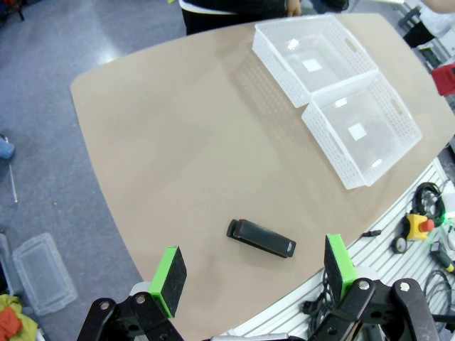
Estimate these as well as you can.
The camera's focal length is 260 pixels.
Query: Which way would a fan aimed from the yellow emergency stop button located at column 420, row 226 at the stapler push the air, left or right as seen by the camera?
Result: left
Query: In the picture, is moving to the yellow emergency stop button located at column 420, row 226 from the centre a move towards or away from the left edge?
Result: away from
